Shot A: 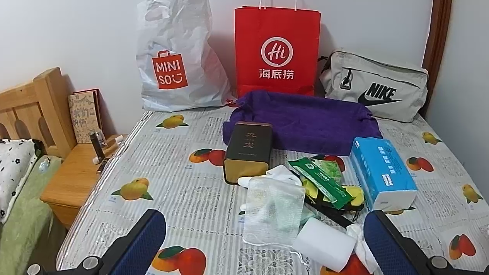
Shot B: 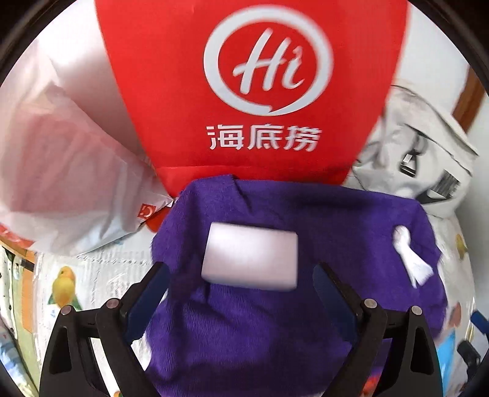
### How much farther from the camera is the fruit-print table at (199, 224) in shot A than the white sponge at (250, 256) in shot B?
201 mm

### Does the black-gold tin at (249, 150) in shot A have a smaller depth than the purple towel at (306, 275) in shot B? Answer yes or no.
no

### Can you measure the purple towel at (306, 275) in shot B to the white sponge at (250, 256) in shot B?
69 mm

